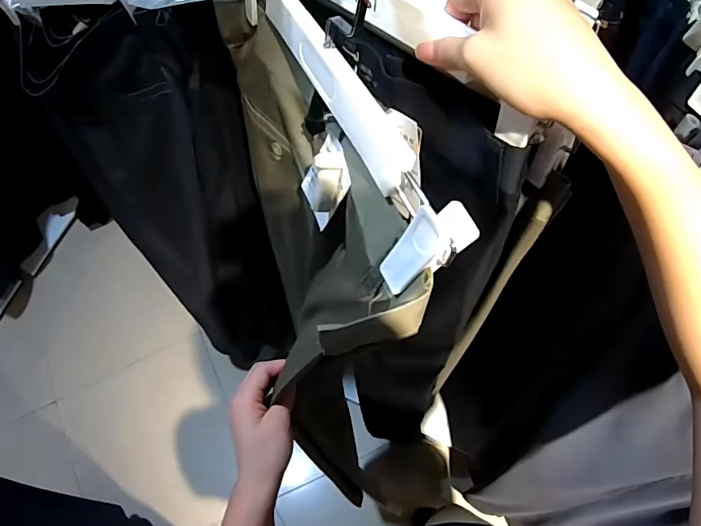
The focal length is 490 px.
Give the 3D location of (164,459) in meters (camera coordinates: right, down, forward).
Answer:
(-0.580, 0.608, 1.352)

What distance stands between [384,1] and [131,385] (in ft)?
4.935

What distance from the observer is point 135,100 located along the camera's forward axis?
1.752 feet

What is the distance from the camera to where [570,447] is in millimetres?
565

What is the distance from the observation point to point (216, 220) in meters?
0.750

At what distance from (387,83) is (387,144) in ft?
0.259

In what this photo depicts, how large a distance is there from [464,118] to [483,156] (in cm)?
2.7

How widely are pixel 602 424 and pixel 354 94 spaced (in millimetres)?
459

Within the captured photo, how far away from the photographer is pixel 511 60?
0.687ft

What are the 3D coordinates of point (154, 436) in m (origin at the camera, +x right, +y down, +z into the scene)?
(-0.616, 0.541, 1.379)

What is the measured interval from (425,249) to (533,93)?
96 millimetres

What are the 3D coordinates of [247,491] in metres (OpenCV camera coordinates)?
(-0.091, 0.201, 0.391)

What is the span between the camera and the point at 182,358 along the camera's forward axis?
1.484m

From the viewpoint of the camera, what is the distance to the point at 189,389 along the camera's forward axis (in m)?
1.435

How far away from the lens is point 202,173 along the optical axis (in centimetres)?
62.6

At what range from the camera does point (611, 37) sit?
0.494 meters

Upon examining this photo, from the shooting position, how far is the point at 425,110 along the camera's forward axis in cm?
31.1
